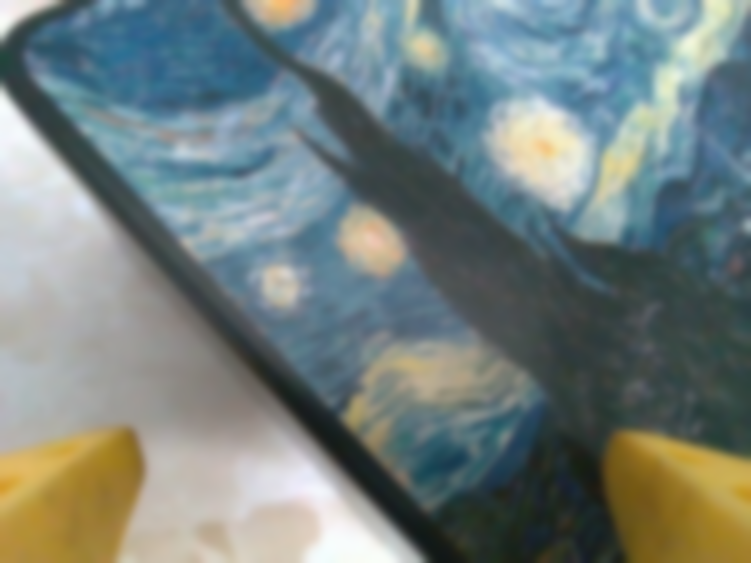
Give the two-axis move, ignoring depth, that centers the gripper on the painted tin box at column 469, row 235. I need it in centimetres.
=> 2.3 centimeters to the right and 3.5 centimeters up
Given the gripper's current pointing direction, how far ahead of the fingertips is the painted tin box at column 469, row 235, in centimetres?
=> ~3.4 centimeters
